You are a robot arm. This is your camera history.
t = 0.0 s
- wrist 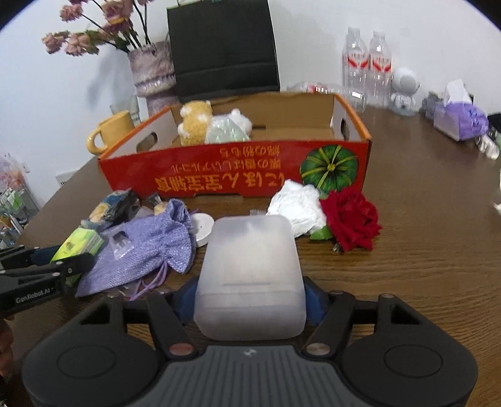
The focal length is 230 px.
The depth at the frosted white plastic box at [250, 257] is 12.9 centimeters.
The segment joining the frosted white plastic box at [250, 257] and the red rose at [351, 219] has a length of 10.0 centimeters.
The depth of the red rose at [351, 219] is 18.0 centimeters.
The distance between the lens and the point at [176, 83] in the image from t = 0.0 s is 48.6 centimeters.
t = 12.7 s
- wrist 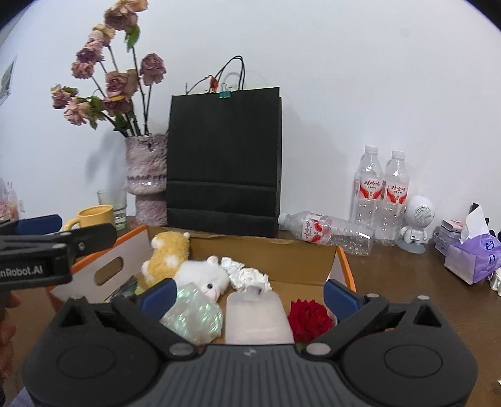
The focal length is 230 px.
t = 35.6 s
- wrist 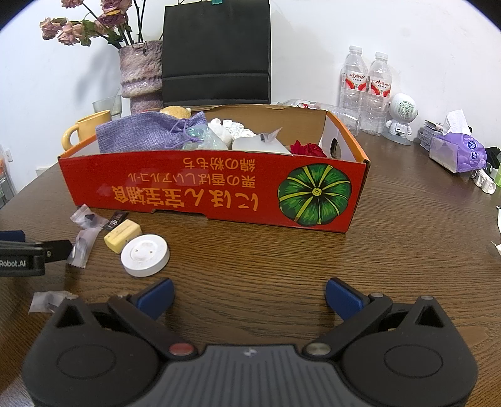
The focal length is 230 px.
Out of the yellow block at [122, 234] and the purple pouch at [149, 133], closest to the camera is the yellow block.
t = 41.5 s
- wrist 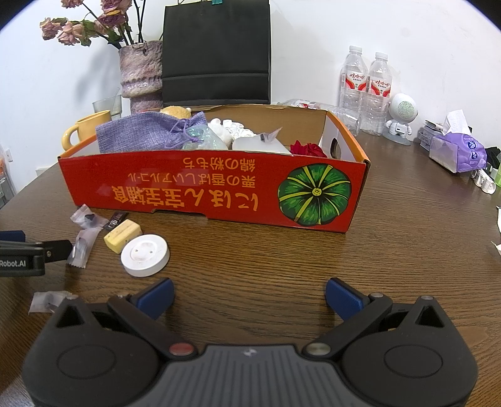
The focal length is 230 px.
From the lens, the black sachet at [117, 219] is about 20.9 centimeters away.
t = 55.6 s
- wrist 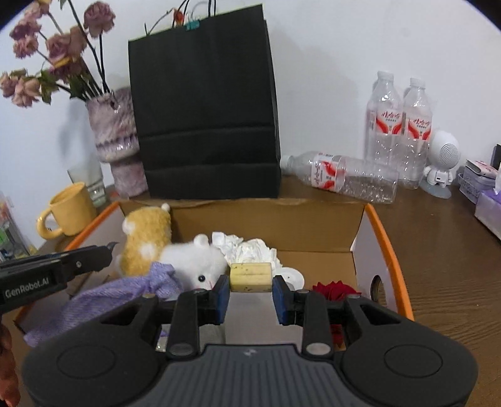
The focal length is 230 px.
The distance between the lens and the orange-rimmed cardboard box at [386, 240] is 17.2 centimeters.
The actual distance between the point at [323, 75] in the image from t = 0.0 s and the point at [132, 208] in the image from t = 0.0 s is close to 58.0 centimeters.
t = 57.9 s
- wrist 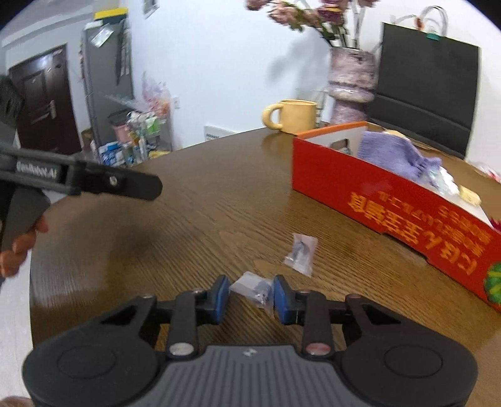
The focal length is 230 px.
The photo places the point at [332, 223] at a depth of 23.6 centimeters.
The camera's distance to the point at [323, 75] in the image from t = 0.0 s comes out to 51.9 centimeters.
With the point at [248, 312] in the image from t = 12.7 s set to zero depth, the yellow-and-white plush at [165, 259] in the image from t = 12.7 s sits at 6.8 centimeters.
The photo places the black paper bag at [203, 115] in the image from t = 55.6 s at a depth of 33.9 centimeters.
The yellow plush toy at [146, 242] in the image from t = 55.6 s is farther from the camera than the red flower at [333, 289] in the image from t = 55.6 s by 3.6 centimeters.
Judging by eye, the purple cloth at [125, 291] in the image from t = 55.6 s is 14.4 centimeters from the camera.
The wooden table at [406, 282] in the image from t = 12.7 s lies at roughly 34.2 centimeters from the camera.
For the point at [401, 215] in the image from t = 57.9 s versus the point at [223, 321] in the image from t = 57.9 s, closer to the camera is the point at [223, 321] in the image from t = 57.9 s.
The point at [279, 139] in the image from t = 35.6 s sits 36.9 centimeters from the camera.
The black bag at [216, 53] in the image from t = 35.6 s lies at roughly 40.1 centimeters from the camera.
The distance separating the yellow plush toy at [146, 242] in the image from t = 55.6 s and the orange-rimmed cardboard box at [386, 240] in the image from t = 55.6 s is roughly 22.7 centimeters.
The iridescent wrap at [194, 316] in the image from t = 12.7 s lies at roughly 20.7 centimeters from the camera.
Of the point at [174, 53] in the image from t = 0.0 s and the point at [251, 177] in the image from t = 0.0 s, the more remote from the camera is the point at [174, 53] in the image from t = 0.0 s.
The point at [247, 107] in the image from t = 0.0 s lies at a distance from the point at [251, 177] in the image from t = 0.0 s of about 22.5 centimeters.
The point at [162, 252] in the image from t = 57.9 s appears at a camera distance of 20.6 centimeters.
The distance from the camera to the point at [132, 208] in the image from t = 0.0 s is 26.2 centimeters.
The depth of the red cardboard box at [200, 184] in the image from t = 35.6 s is 19.0 centimeters.
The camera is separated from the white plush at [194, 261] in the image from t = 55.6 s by 21.8 centimeters.
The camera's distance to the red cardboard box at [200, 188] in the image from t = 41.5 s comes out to 19.3 centimeters.
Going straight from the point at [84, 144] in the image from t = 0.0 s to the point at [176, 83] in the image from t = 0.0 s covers 62.5 centimeters.
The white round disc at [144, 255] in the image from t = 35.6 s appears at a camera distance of 16.7 centimeters.
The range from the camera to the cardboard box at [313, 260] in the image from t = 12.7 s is 33.3 centimeters.
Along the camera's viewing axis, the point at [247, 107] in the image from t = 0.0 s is 39.0 centimeters out.
